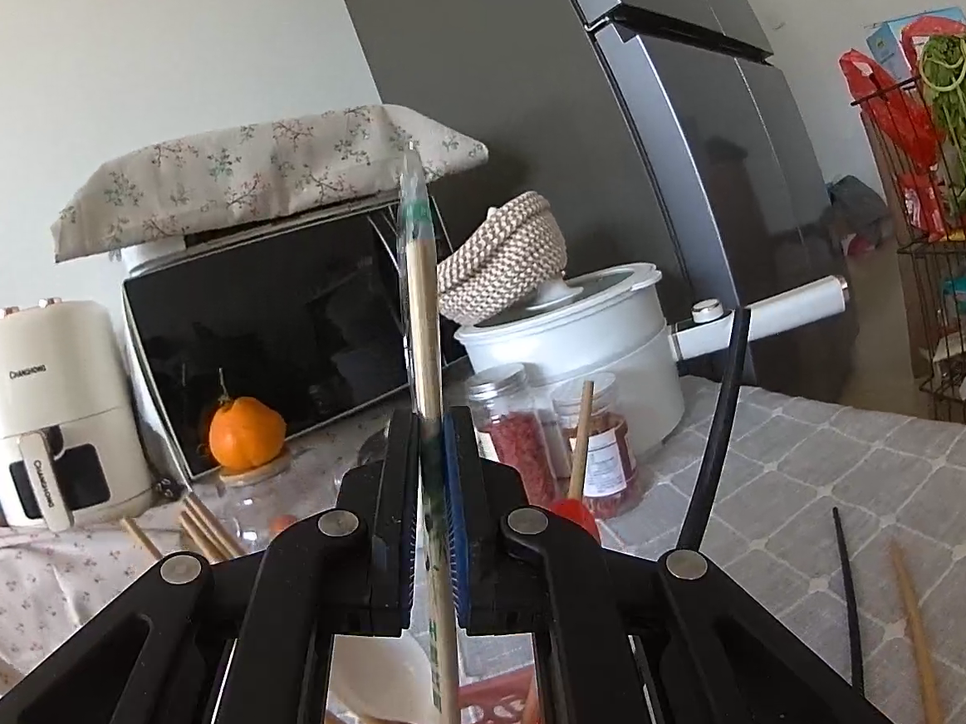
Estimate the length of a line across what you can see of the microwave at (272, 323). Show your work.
Physical size ≈ 25.6 cm
Endpoints: (251, 226), (296, 434)
Size in pixels = sqrt((296 - 251)^2 + (434 - 226)^2) = 213 px
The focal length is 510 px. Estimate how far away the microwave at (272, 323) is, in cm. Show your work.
Distance from the camera = focal length * physical size / size in pixels = 510 * 25.6 / 213 = 61.3 cm
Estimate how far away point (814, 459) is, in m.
0.32
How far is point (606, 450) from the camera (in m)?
0.39
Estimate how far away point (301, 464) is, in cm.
51.9
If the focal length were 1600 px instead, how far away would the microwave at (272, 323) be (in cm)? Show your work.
Distance from the camera = focal length * physical size / size in pixels = 1600 * 25.6 / 213 = 192.3 cm
